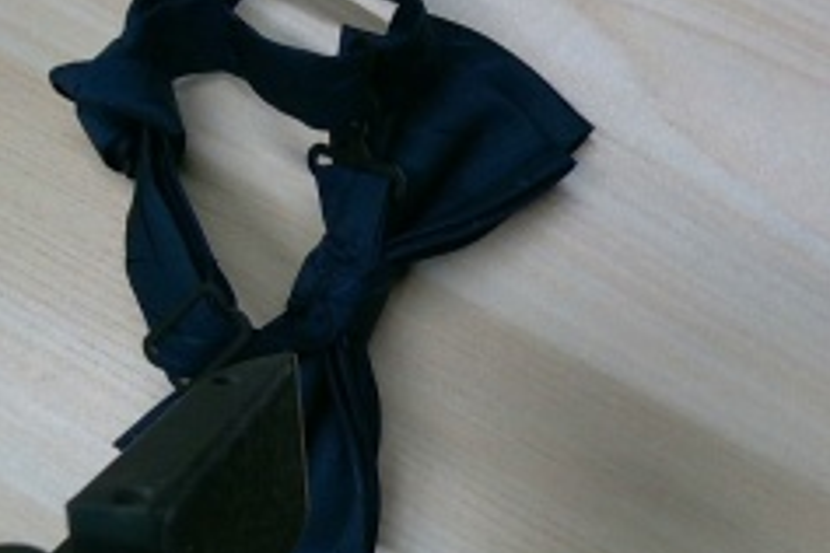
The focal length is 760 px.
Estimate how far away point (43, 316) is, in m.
0.164
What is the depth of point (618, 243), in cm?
15.8
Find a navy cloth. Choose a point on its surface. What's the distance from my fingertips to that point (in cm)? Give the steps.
Where the fingertips would meet: pixel (573, 397), depth ≈ 11.2 cm
Navy cloth: pixel (457, 134), depth ≈ 15.2 cm
Forward = object depth − fingertip depth = 15.2 − 11.2 = 4.0 cm
Right of the fingertips ≈ -2.0 cm
Down from the fingertips ≈ -5.0 cm
Total distance = √(forward² + right² + down²) = √(4.0² + (-2.0)² + (-5.0)²) = 6.7 cm
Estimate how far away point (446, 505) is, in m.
0.155
